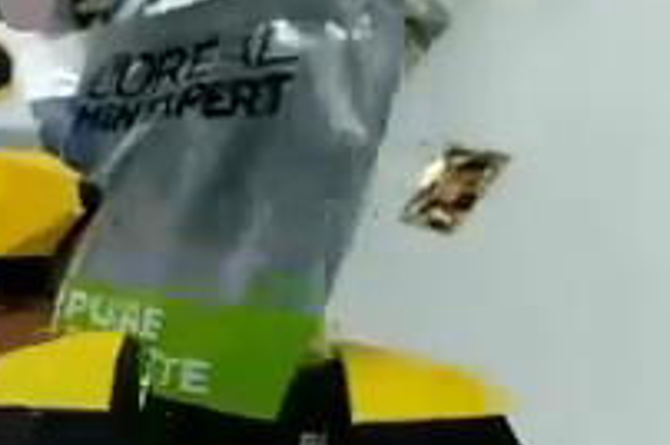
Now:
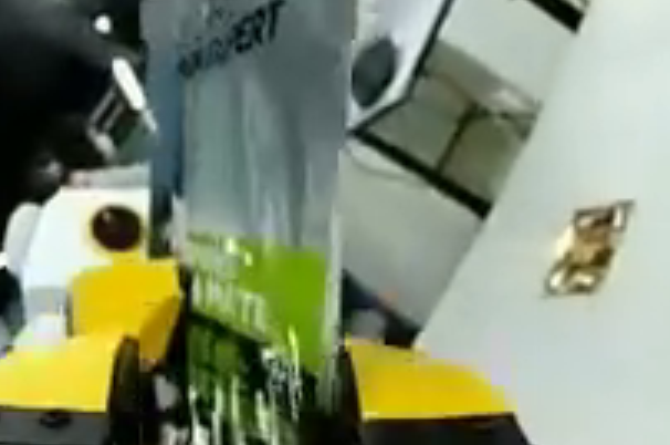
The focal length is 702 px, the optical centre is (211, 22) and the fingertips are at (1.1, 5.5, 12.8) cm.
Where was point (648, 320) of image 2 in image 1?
[504, 267]
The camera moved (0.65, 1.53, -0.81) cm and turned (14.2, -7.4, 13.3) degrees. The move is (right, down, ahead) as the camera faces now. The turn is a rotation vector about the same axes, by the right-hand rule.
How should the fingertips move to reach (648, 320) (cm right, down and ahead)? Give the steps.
In image 1: (504, 267)
Lens distortion: too large to triangulate
Estimated depth: about 27.0 cm
Right of the camera: about 21.1 cm
Down from the camera: about 14.4 cm
From the fingertips = (right, down, depth) - fingertips = (21.1, 14.4, 27.0) - (1.1, 5.5, 12.8) = (20.0, 8.9, 14.2) cm
Between the fingers? no
